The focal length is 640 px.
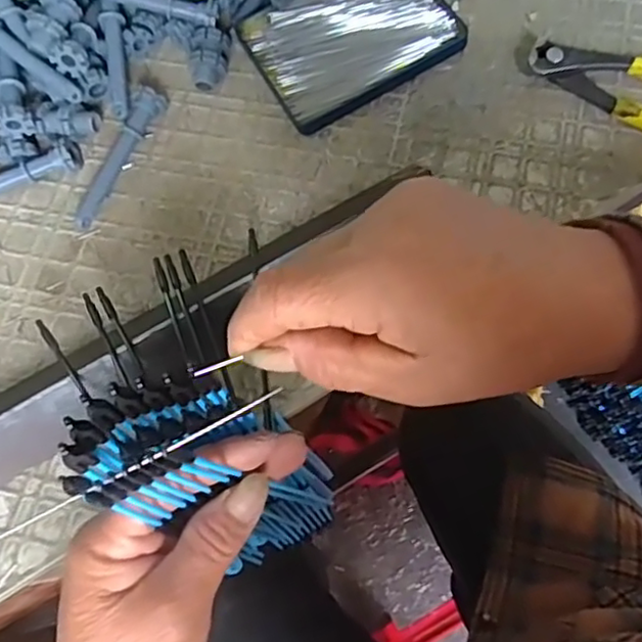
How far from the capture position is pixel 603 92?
380 millimetres

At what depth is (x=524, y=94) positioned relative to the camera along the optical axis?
1.291 feet

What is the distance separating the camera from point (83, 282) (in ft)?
1.31

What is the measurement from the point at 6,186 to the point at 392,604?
84.3cm

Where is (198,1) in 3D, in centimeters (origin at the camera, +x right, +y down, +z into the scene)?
(-7.7, -20.6, 41.6)

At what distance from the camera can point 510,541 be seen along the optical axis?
1.636 ft

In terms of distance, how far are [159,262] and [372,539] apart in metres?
0.81

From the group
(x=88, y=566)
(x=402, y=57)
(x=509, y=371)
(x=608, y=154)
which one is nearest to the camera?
(x=509, y=371)

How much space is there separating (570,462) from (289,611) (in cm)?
25.6

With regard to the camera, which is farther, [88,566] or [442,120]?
[442,120]

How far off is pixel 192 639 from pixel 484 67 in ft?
1.17

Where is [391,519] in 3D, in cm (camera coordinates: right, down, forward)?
(11.8, 32.2, 105.5)

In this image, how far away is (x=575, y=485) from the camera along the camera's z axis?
1.679 feet

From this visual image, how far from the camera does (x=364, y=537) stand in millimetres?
1050

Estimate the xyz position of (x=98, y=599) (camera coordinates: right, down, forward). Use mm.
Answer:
(-79, 101, 249)

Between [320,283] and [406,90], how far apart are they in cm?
26.4

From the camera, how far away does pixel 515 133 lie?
0.39 meters

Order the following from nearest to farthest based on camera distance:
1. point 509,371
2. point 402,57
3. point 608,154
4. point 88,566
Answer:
point 509,371
point 88,566
point 608,154
point 402,57

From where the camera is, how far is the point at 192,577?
253 millimetres

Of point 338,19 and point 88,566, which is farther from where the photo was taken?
point 338,19

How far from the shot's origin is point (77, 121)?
415mm

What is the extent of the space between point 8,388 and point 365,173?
241 millimetres

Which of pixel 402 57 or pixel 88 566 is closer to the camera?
pixel 88 566
